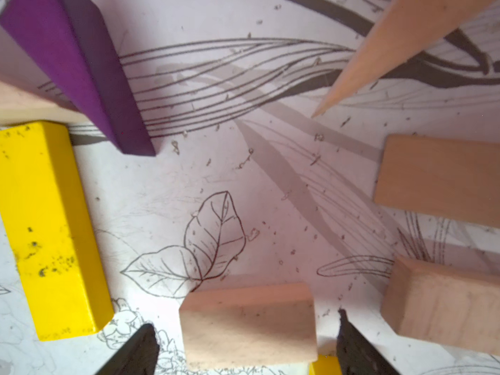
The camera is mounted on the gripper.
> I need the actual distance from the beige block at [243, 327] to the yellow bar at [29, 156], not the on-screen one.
Roughly 4.4 inches
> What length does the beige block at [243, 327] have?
Roughly 2.3 inches
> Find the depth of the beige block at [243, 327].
Roughly 4.1 inches
